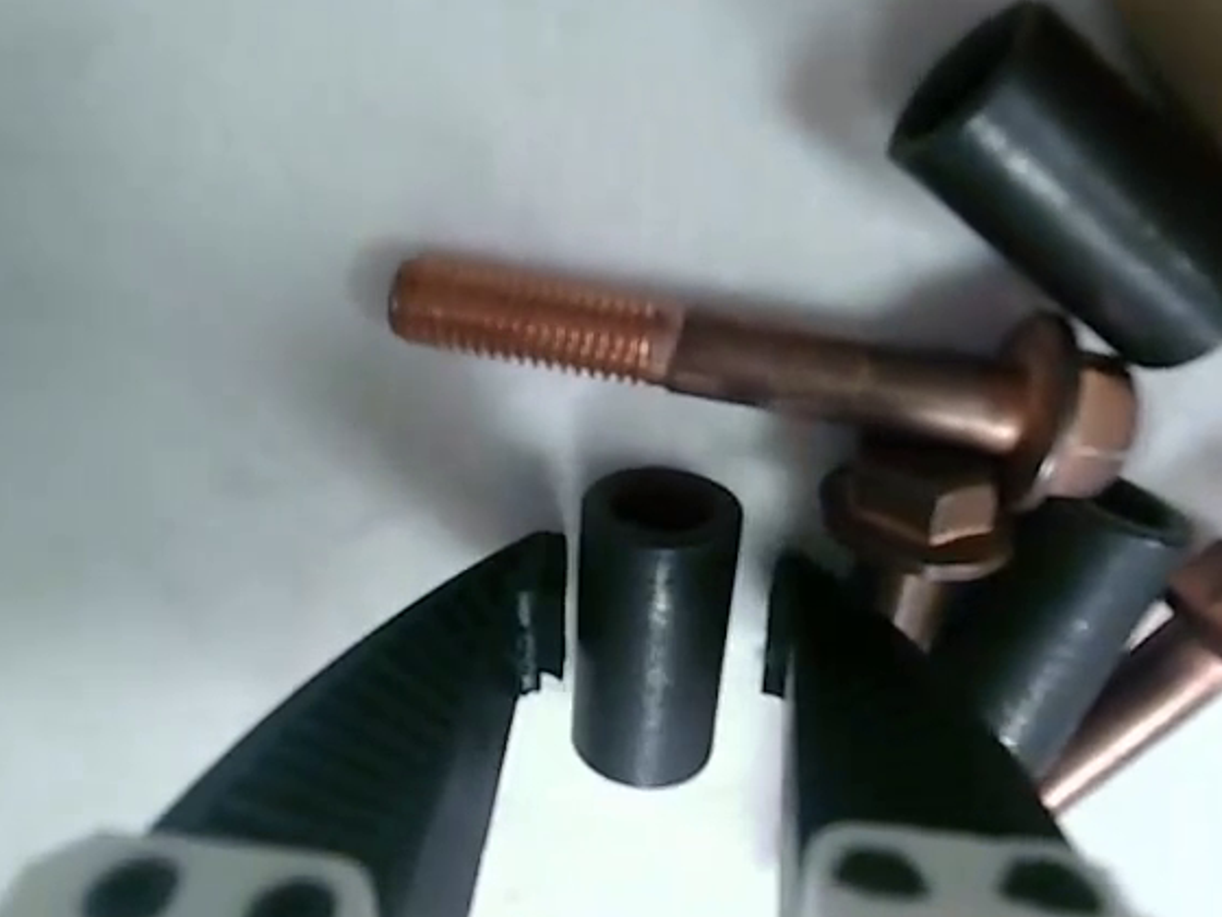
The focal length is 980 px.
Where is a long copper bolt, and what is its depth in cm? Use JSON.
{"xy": [738, 354], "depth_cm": 9.1}
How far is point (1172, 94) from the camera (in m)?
0.09
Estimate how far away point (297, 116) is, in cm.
9.2
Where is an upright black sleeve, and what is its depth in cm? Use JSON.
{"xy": [655, 623], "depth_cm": 10.1}
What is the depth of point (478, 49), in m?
0.09
